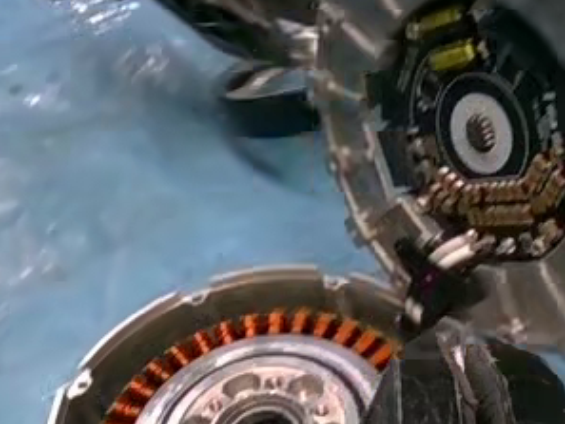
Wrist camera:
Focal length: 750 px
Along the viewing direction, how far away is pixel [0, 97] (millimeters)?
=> Approximately 386 millimeters
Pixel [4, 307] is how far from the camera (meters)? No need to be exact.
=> Approximately 0.26 meters
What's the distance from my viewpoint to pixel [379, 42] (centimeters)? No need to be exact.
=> Approximately 16 centimeters
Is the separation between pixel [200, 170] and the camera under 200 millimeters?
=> No
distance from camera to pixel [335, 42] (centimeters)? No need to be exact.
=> Approximately 17 centimeters
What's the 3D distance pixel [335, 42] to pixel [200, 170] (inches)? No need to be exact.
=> Approximately 6 inches
